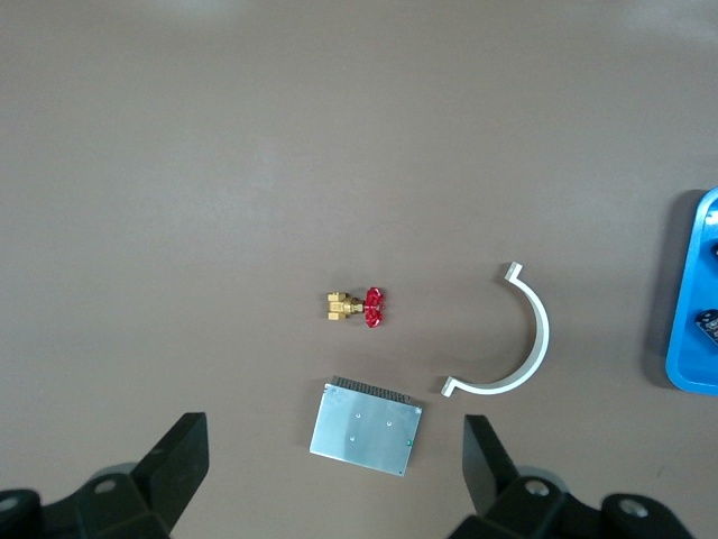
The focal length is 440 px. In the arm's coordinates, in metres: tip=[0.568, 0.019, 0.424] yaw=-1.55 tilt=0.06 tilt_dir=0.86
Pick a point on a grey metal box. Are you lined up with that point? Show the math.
Grey metal box: at (367, 423)
Spot straight below the gripper: (369, 309)
Gap right in the image ~ -0.006 m
Gap up in the image ~ -0.151 m
Image right, in the arm's axes = (cos(yaw), sin(yaw)) = (cos(-1.55), sin(-1.55)) = (0.021, -1.000)
Image up, in the arm's axes = (-sin(yaw), cos(yaw)) = (1.000, 0.021)
Move = gap right * image right + gap up * image up = -0.006 * (0.021, -1.000) + (-0.151) * (1.000, 0.021) = (-0.151, 0.003) m
New position = tip + move = (0.568, 0.019) + (-0.151, 0.003) = (0.417, 0.022) m
Length of the move = sqrt((-0.151)**2 + 0.003**2) = 0.151 m
Lined up (within 0.02 m)? 0.151 >= 0.02, so no
